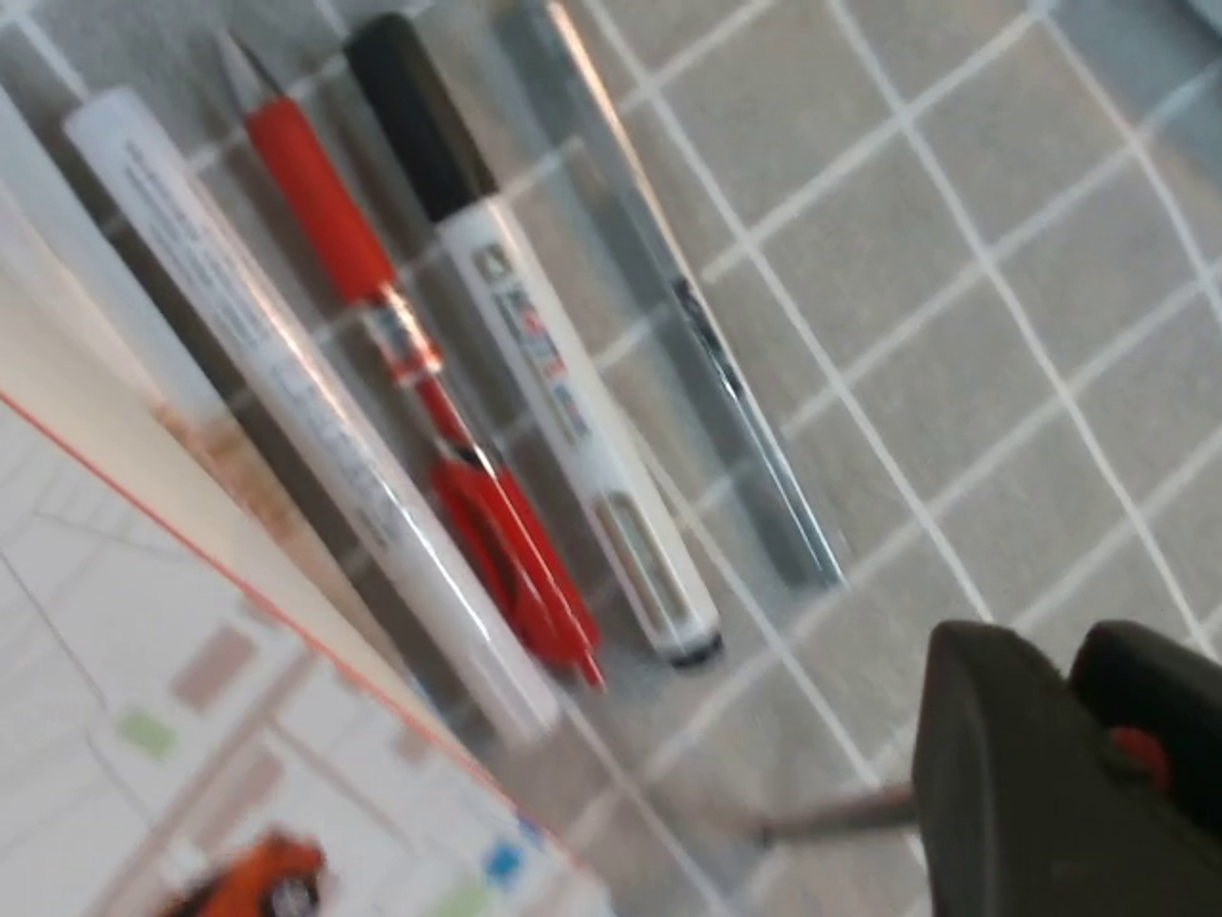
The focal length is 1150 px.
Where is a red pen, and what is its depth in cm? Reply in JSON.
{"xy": [501, 532], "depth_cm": 24.0}
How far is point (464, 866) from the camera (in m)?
0.213
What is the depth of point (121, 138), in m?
0.211
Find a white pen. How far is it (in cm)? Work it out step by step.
Pixel: (308, 423)
Endpoints: (91, 99), (548, 733)
Span in the image = √((548 - 91)² + (733 - 99)²) = 782 px
Real span ≈ 15.1 cm
Depth = focal length × real span / span in the image = 1150 × 15.1 / 782 = 22.2 cm
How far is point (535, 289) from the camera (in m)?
0.234
